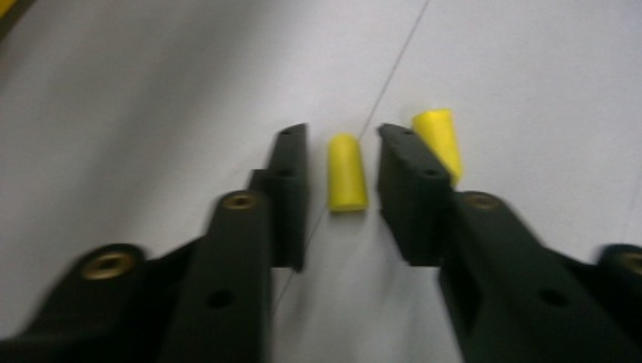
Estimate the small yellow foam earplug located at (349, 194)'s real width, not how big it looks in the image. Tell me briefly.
Something like 1.0 centimeters.
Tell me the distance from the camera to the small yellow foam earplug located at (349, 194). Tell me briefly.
That's 9.6 centimeters.
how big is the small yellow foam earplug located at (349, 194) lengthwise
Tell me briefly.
It comes to about 2.4 centimeters.
